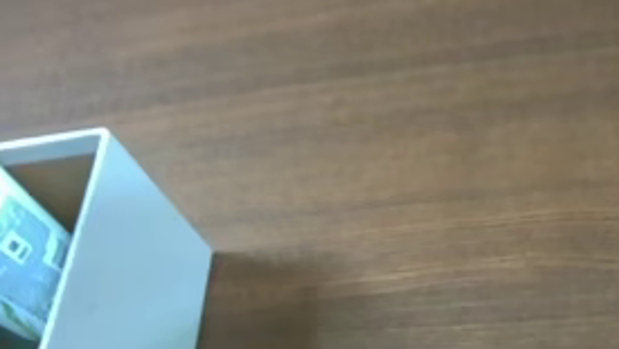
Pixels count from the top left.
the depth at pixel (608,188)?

Approx. 348 mm.

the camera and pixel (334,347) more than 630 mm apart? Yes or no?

No.

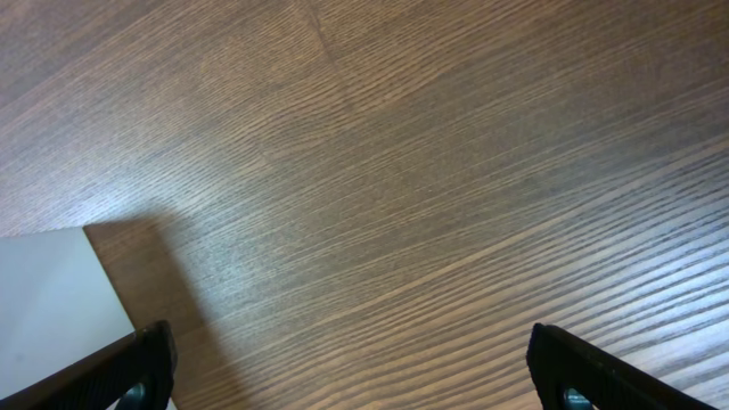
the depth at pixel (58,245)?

Approx. 273 mm.

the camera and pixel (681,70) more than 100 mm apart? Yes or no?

Yes.

